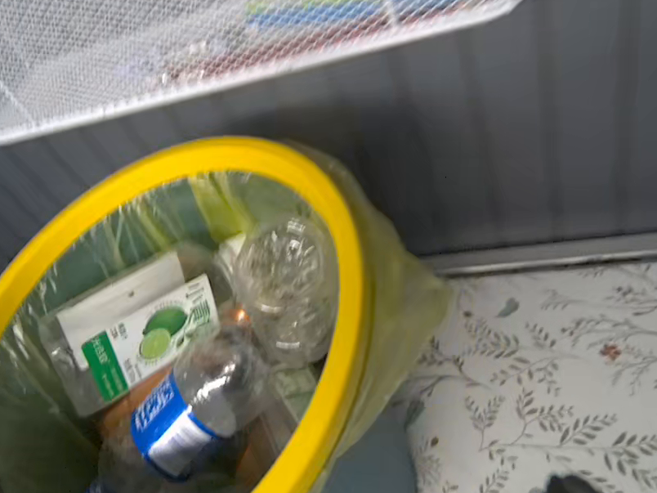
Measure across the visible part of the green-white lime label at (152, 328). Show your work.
True size ~ 10.6 cm
Edges: (90, 373), (209, 288)
Size in pixels = sqrt((209 - 90)**2 + (373 - 288)**2) = 146 px
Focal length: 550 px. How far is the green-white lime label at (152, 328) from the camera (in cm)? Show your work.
Depth = focal length * true size / size in pixels = 550 * 10.6 / 146 = 39.9 cm
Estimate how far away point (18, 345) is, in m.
0.390
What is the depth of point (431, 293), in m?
0.322
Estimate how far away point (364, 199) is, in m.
0.315
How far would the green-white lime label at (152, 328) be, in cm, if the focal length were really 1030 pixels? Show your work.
Depth = focal length * true size / size in pixels = 1030 * 10.6 / 146 = 74.8 cm
